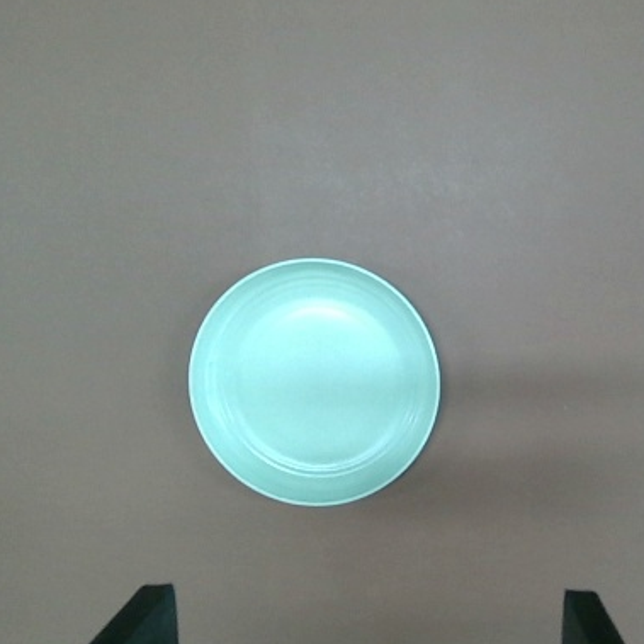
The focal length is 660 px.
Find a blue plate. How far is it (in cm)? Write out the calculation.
Position in the image: (315, 378)
Endpoints: (189, 382), (439, 382)
Apparent size = 439 − 189 = 250 px
Physical size ≈ 19.9 cm
Depth = focal length × physical size ÷ apparent size = 660 × 19.9 ÷ 250 = 52.5 cm
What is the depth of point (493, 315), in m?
0.532
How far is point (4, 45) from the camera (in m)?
0.508
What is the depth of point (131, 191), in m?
0.523
